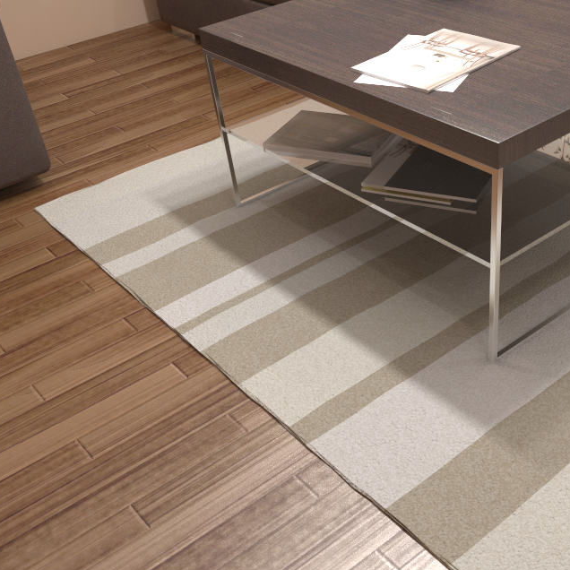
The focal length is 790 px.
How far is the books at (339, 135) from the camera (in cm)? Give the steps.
Endpoints: (277, 130), (393, 145)
Actual size ≈ 33.3 cm
Apparent size = √((393 - 277)² + (145 - 130)²) = 117 px
Distance = focal length × actual size / apparent size = 790 × 33.3 / 117 = 224.8 cm
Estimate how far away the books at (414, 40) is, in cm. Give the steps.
Endpoints: (361, 74), (460, 83)
Actual size ≈ 23.5 cm
Apparent size = √((460 - 361)² + (83 - 74)²) = 99 px
Distance = focal length × actual size / apparent size = 790 × 23.5 / 99 = 187.5 cm
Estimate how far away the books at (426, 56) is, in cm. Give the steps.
Endpoints: (358, 63), (503, 56)
Actual size ≈ 34.3 cm
Apparent size = √((503 - 358)² + (63 - 56)²) = 145 px
Distance = focal length × actual size / apparent size = 790 × 34.3 / 145 = 186.9 cm
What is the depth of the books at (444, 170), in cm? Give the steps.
Endpoints: (401, 166), (481, 197)
Actual size ≈ 22.0 cm
Apparent size = √((481 - 401)² + (197 - 166)²) = 86 px
Distance = focal length × actual size / apparent size = 790 × 22.0 / 86 = 202.1 cm
